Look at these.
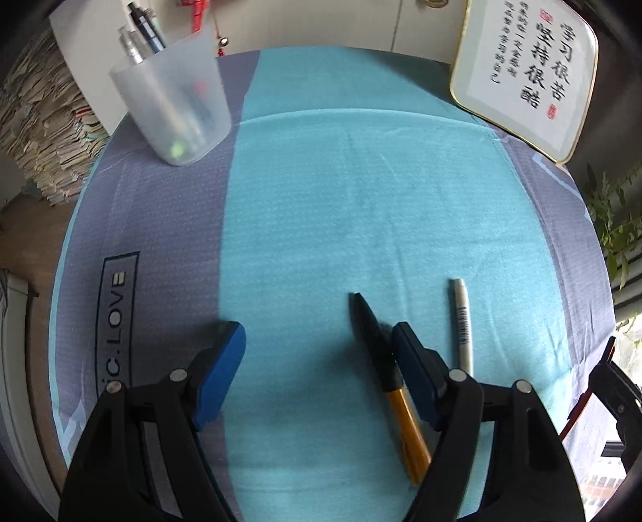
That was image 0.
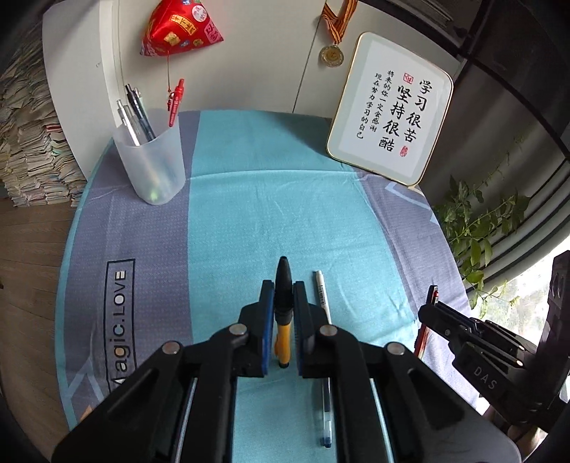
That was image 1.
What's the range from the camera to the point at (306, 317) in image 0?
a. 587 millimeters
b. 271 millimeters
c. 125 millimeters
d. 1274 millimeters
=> c
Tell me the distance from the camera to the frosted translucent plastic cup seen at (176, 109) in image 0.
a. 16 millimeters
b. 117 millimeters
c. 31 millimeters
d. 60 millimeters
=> b
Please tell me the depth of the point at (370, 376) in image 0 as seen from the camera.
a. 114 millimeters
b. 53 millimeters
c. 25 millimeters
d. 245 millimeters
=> a
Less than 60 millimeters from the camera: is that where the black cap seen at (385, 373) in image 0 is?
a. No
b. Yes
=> a
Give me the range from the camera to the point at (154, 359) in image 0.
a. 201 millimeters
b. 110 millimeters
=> b
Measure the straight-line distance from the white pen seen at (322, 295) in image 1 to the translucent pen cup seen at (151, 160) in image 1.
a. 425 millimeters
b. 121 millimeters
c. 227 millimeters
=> c
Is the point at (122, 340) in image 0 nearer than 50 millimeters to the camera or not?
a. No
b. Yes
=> a
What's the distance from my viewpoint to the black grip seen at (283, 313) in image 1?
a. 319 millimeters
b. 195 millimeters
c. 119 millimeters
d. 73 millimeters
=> c
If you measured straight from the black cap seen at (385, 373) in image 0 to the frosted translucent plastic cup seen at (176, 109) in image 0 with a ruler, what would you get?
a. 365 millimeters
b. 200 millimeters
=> b
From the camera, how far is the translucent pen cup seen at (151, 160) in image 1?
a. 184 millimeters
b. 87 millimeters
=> a
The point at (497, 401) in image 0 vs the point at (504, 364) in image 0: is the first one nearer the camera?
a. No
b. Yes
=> b
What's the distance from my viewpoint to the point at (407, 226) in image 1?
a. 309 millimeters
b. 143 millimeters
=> a
